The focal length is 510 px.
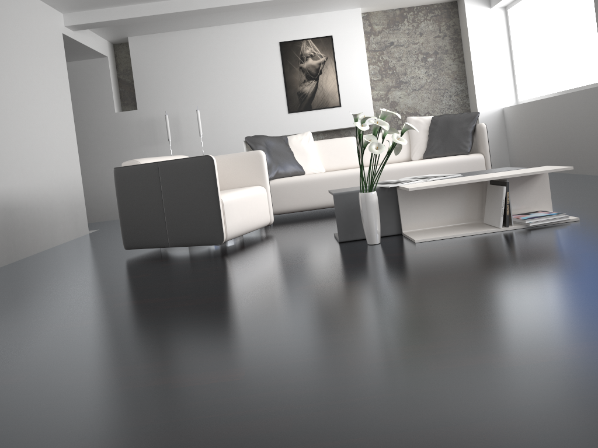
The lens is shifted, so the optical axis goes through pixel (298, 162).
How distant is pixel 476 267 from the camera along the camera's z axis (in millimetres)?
2234

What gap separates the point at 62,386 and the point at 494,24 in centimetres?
711

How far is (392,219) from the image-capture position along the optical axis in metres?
3.24

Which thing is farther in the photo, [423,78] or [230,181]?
[423,78]

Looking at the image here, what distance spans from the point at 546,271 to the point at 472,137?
302 centimetres

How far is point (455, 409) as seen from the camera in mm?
1103

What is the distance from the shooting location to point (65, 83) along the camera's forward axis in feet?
18.5

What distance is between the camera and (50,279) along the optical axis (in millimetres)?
3233

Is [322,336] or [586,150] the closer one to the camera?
[322,336]

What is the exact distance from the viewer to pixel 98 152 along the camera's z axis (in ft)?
23.5

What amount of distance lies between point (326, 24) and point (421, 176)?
4.19m

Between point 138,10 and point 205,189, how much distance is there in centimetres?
326

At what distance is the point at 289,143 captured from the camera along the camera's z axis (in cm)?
527

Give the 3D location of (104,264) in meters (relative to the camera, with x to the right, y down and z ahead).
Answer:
(-1.34, 0.71, 3.55)

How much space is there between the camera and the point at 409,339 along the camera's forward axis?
1.53 meters

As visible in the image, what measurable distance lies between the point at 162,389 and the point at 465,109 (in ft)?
22.4

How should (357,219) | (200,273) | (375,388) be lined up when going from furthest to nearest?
(357,219), (200,273), (375,388)

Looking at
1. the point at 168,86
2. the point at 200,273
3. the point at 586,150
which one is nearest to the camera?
the point at 200,273

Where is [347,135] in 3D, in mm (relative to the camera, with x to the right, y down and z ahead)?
(699, -397, 7457)

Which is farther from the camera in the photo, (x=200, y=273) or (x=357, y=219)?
(x=357, y=219)

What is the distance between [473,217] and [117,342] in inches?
88.8

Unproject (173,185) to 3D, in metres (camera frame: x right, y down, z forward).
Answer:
(-0.87, 0.16, 3.56)

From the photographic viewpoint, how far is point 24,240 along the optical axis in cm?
444
